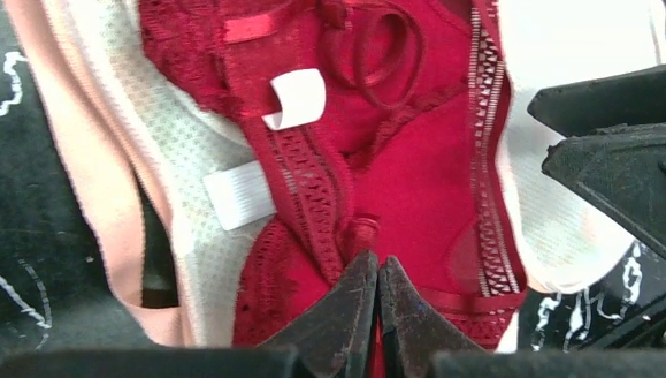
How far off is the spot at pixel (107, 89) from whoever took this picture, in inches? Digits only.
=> 6.3
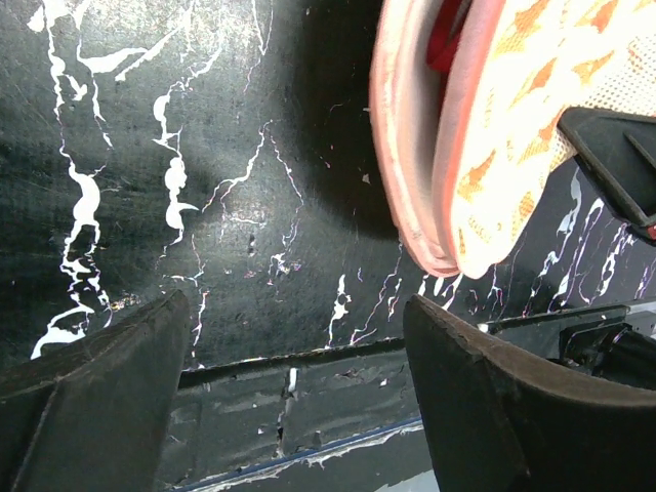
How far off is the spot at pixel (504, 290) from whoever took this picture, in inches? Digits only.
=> 13.3
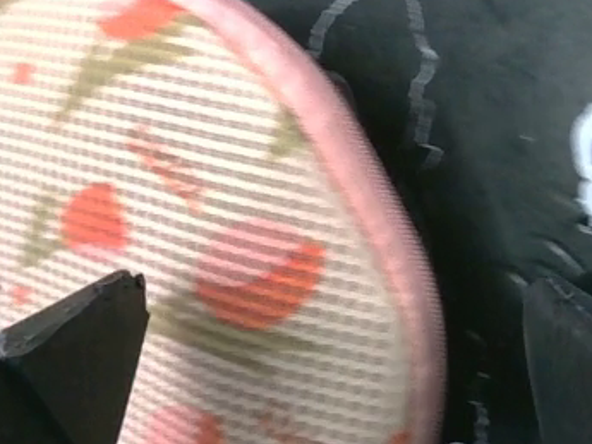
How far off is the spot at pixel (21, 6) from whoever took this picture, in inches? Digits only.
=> 7.4
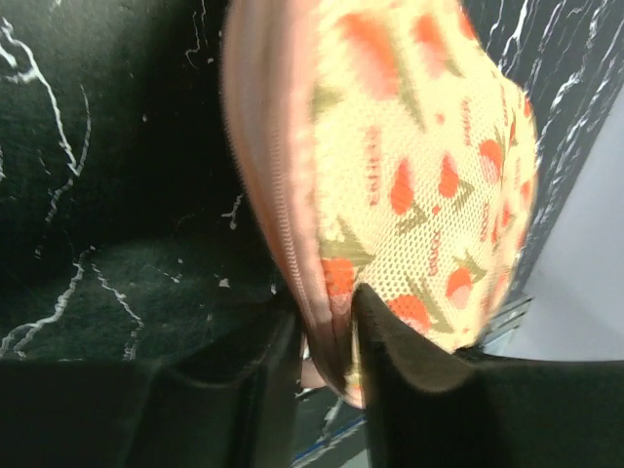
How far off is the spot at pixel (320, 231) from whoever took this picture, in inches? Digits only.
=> 4.8
